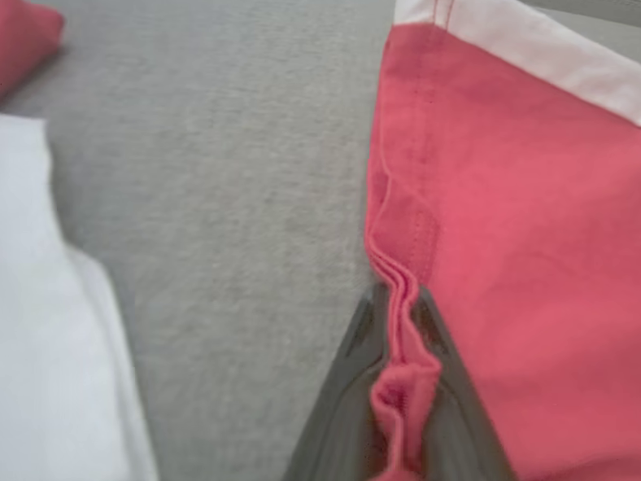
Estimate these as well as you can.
range to pixel 155,89	15.7 cm
pixel 102,465 or pixel 141,255 in front	pixel 102,465
pixel 319,313 range from camera	10.0 cm
range to pixel 248,2	20.3 cm
pixel 178,237 depth estimate	11.6 cm
pixel 85,357 camera range	9.2 cm
true distance pixel 319,313 to pixel 141,255	4.9 cm
